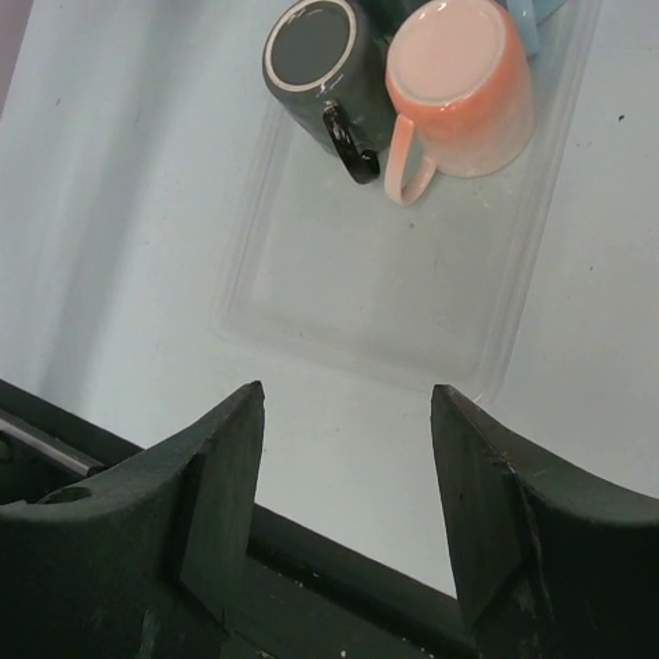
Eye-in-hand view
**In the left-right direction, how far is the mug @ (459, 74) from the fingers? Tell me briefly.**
65mm to the right to line up with the mug @ (459, 74).

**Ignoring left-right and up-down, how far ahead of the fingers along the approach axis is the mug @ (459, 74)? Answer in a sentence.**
That'd be 233mm.

